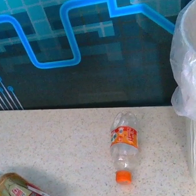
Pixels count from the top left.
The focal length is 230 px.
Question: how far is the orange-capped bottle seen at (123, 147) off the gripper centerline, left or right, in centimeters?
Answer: right 7.9 cm

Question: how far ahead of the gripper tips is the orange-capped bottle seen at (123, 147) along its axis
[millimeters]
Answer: 311 mm

